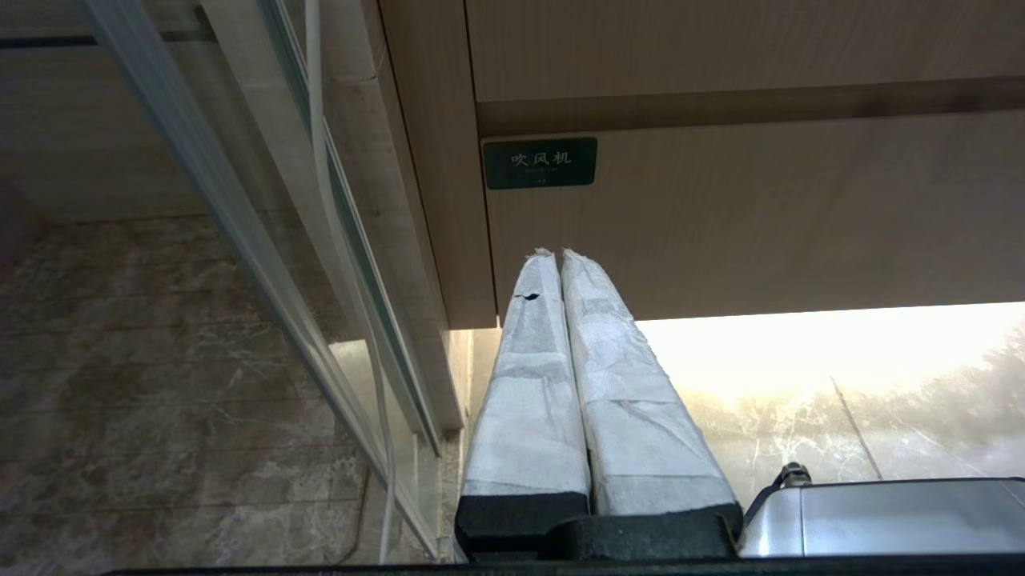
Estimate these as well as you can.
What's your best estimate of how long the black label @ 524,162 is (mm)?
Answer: 100mm
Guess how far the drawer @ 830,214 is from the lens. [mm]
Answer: 524mm
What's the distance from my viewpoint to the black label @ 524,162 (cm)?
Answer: 46.2cm
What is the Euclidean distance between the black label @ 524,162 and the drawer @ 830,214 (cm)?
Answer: 32.9cm
